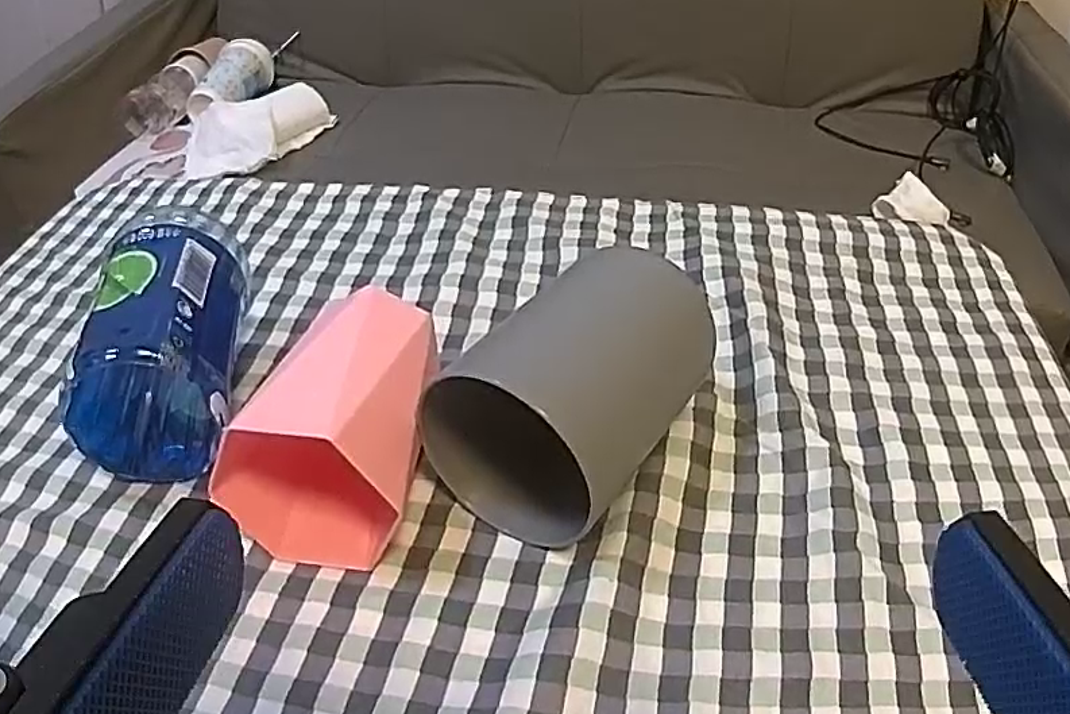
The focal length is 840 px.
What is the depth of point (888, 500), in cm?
29.4
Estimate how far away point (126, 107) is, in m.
1.008
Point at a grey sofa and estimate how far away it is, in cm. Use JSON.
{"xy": [594, 39], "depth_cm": 113.7}
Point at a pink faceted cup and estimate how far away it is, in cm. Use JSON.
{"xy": [331, 431], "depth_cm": 23.5}
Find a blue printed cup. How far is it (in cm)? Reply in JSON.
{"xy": [158, 336], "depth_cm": 26.9}
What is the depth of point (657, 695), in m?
0.228
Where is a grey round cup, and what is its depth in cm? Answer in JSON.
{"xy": [574, 390], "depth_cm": 25.2}
